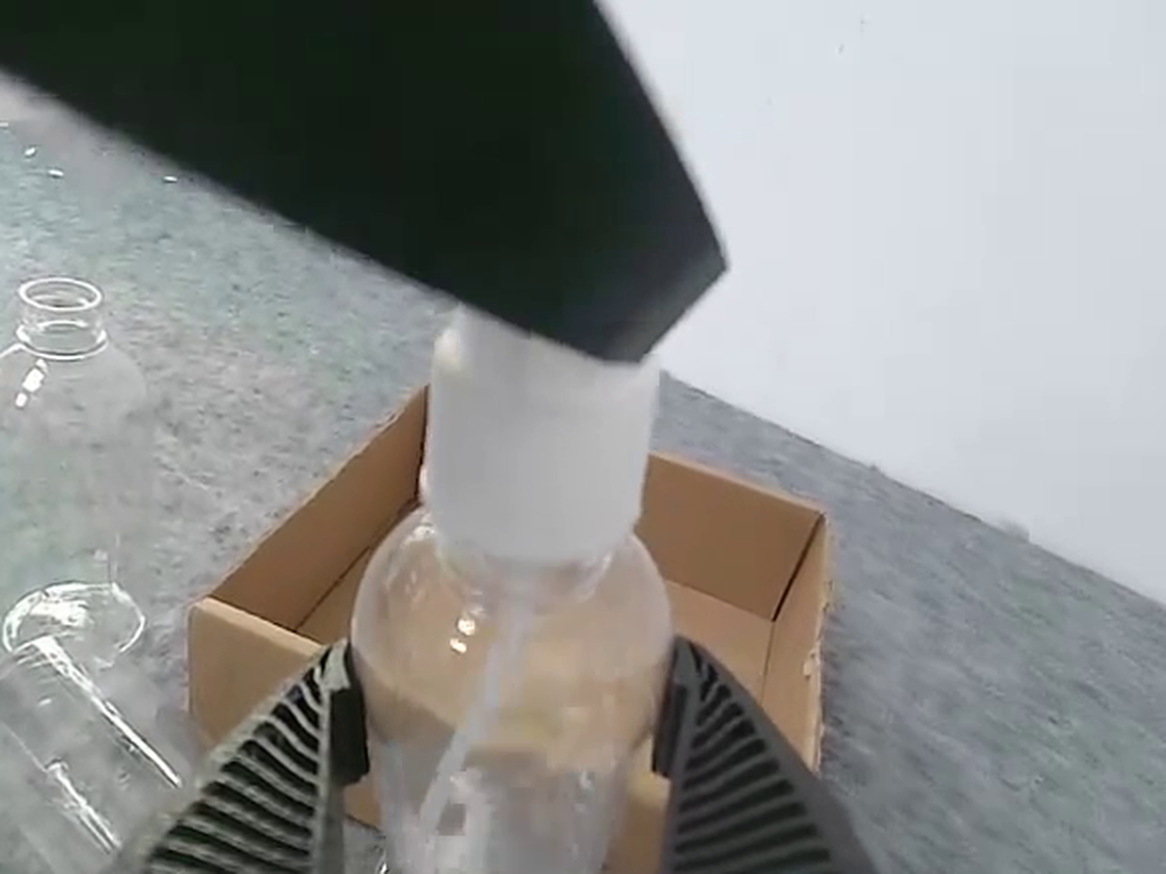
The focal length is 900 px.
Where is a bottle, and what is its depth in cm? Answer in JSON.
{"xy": [511, 613], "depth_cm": 10.0}
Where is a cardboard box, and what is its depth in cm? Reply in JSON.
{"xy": [738, 547], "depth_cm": 35.3}
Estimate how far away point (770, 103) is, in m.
0.470
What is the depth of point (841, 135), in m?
0.459
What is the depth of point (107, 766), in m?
0.246
